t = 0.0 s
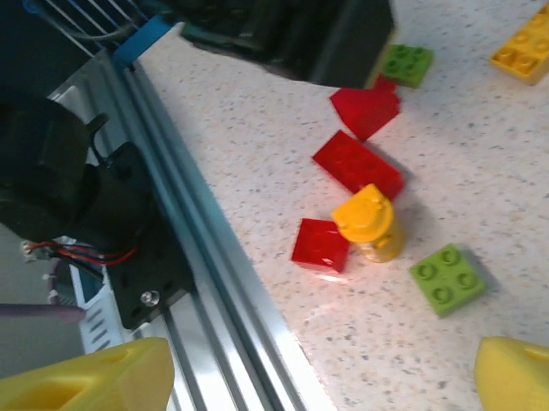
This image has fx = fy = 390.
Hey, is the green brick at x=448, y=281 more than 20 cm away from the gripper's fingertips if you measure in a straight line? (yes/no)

no

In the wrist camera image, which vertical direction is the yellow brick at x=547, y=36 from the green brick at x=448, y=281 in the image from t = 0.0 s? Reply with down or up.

up

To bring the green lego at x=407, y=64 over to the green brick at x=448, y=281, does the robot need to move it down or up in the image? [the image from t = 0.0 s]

down

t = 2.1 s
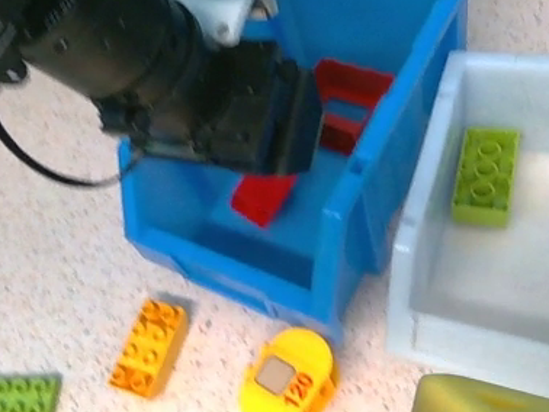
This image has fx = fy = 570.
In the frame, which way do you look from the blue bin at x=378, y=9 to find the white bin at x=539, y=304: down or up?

down

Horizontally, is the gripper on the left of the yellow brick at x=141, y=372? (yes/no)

no

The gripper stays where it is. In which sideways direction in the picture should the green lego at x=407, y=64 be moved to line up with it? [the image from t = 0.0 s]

left

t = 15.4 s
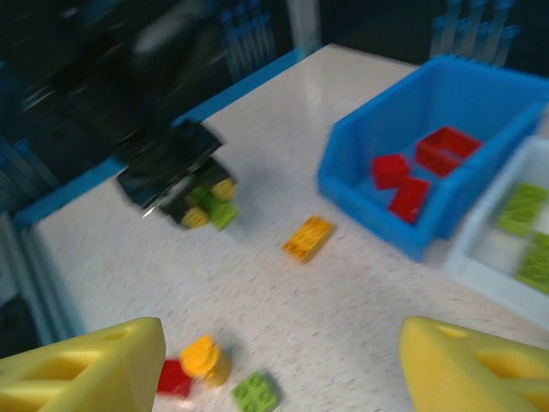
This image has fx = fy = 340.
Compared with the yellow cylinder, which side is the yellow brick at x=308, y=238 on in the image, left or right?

right

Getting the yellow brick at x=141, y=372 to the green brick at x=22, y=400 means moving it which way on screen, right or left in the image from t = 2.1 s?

left

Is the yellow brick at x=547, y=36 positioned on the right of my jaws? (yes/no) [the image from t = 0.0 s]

yes

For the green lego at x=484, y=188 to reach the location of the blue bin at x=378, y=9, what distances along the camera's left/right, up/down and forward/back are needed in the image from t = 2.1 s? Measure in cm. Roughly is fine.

5 to the left, 13 up and 5 forward

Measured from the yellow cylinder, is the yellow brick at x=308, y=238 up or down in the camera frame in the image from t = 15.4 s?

up

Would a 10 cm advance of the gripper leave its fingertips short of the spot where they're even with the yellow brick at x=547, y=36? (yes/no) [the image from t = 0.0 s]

yes

